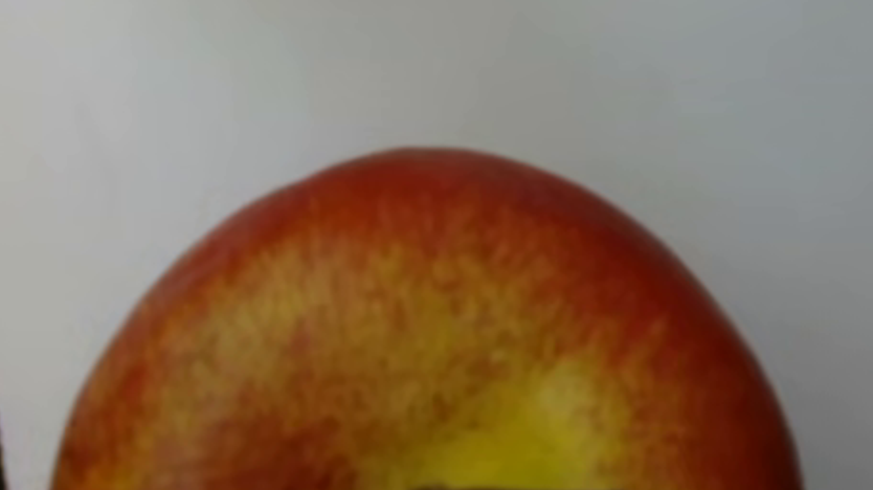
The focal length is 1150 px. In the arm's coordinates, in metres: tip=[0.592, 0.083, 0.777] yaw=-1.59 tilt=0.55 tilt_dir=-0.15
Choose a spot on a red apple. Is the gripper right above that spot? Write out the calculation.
Red apple: at (424, 402)
Going straight down, the gripper lands at: (474, 454)
Error right in the image ≈ -0.007 m
Error up in the image ≈ 0.006 m
Image right, in the arm's axes = (cos(yaw), sin(yaw)) = (cos(-1.59), sin(-1.59)) = (-0.019, -1.000)
Image up, in the arm's axes = (-sin(yaw), cos(yaw)) = (1.000, -0.019)
Move = error right × image right + error up × image up = -0.007 × (-0.019, -1.000) + 0.006 × (1.000, -0.019) = (0.006, 0.007) m
Target = tip + move = (0.592, 0.083) + (0.006, 0.007) = (0.598, 0.090) m
Length of the move = √(0.006² + 0.007²) = 0.009 m
Lined up (within 0.02 m)? 0.009 < 0.02, so yes
